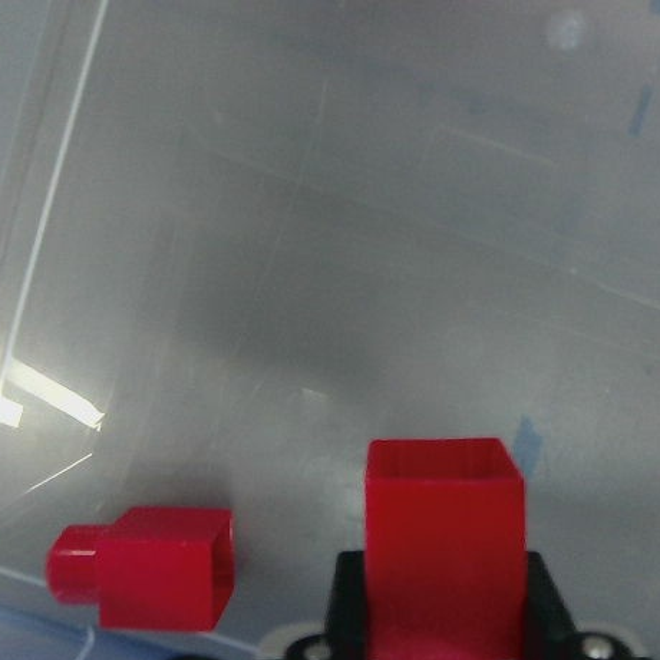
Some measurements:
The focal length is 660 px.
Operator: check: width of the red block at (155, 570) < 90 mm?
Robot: yes
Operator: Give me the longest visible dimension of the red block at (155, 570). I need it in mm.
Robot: 60
